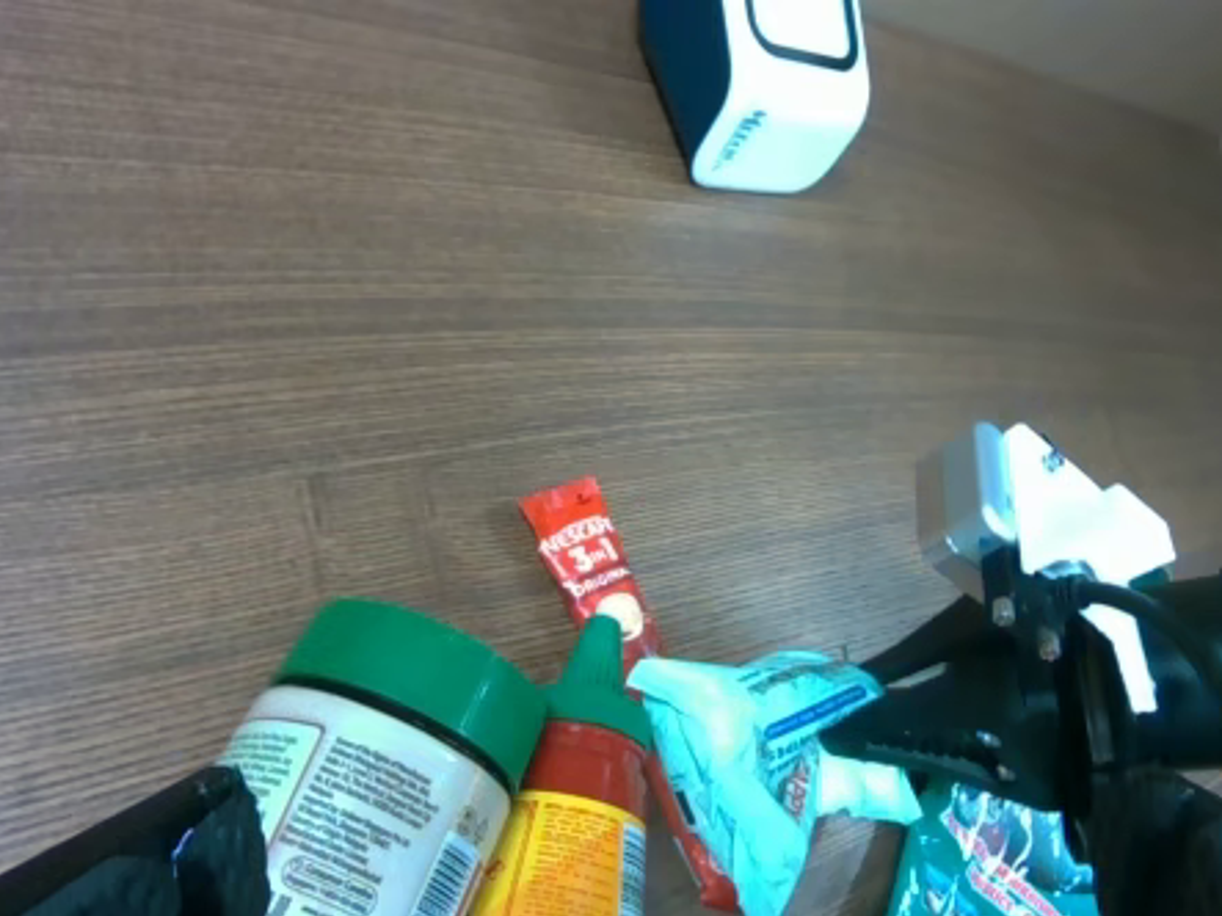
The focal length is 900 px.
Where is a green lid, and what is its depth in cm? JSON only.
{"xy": [373, 646], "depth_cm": 20.5}
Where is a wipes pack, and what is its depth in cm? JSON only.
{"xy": [740, 715], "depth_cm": 27.0}
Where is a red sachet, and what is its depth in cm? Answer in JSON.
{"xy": [583, 553], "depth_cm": 30.6}
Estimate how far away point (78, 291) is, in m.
0.253
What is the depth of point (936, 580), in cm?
41.2
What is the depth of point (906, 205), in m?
0.517
